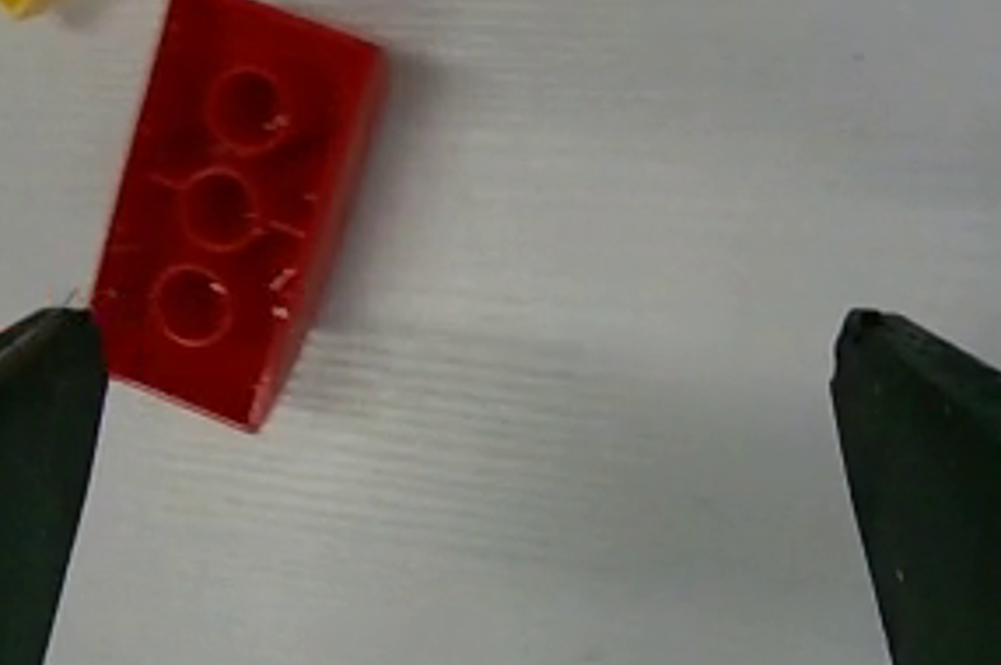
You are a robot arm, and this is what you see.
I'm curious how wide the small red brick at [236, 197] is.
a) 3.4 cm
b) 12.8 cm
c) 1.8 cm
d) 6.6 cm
a)
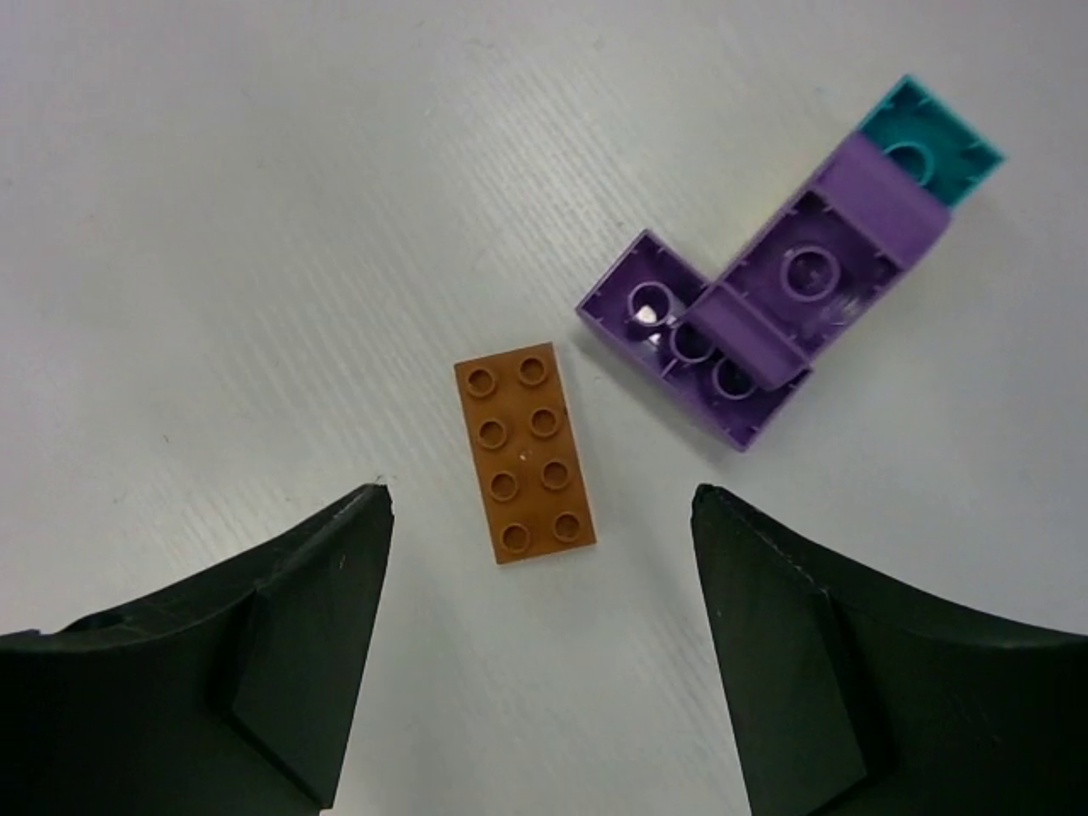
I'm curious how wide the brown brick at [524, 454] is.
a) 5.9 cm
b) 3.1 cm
b)
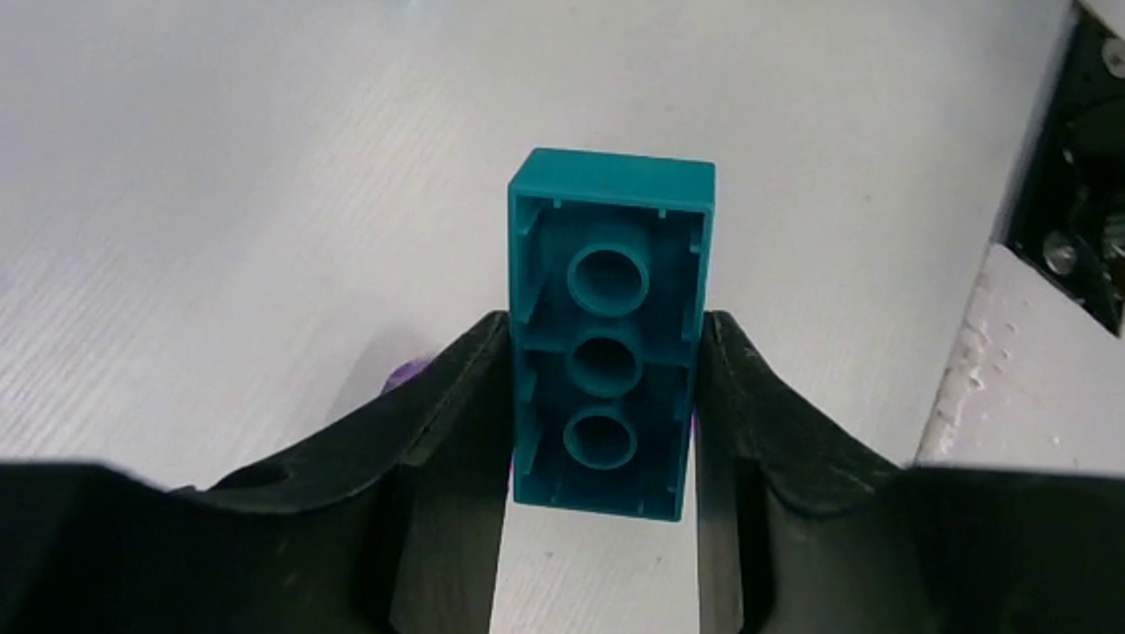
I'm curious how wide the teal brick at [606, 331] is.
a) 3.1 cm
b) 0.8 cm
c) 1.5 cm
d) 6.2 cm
a)
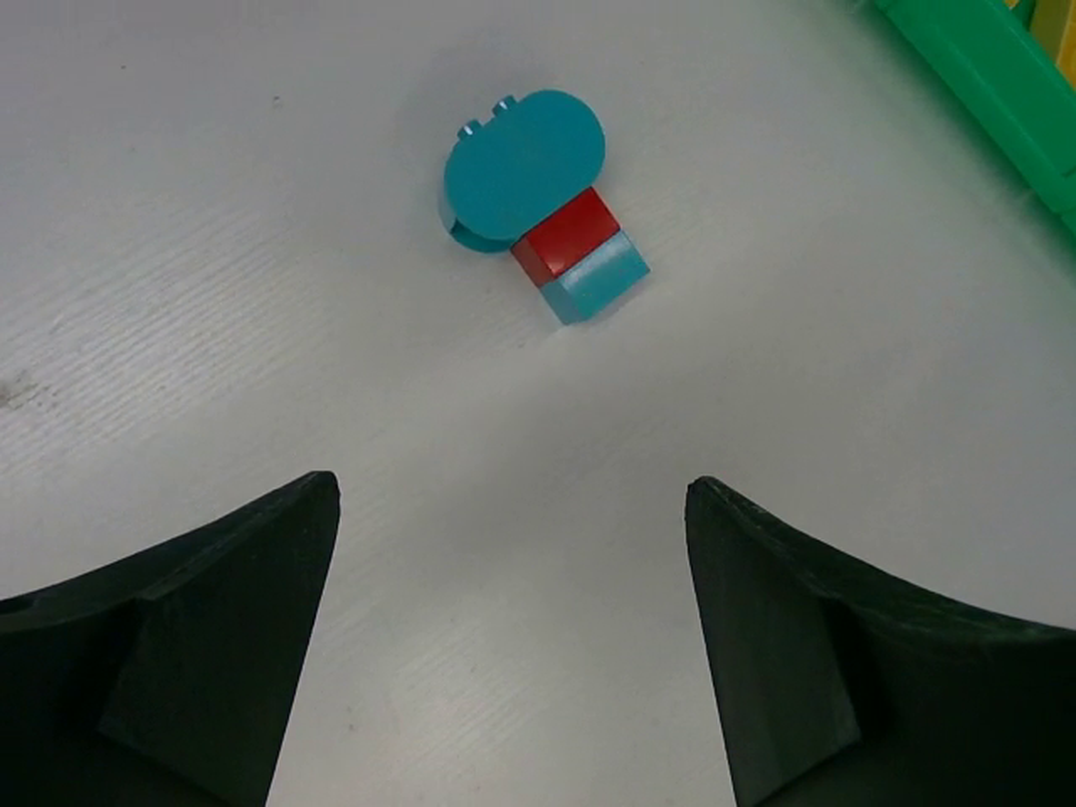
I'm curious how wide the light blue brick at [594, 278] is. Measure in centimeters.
1.9 cm
